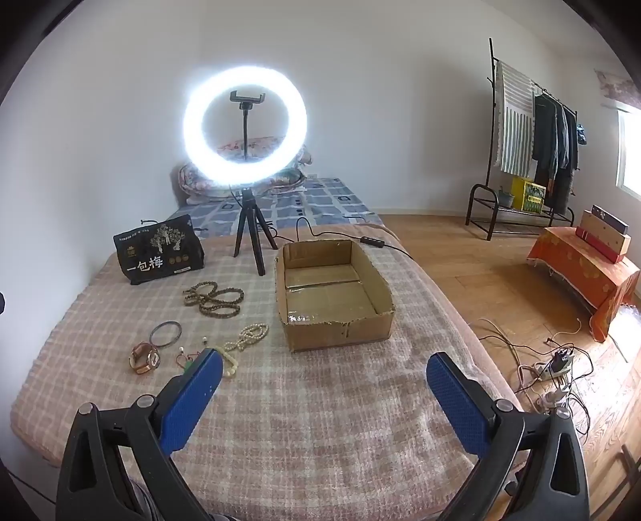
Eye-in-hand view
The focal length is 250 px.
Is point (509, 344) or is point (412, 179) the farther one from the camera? point (412, 179)
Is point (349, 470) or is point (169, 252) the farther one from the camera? point (169, 252)
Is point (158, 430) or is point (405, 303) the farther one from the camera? point (405, 303)
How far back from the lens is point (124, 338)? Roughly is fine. 363 mm
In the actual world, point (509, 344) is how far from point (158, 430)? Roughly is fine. 1062 mm
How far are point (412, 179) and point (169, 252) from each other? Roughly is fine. 1871 mm
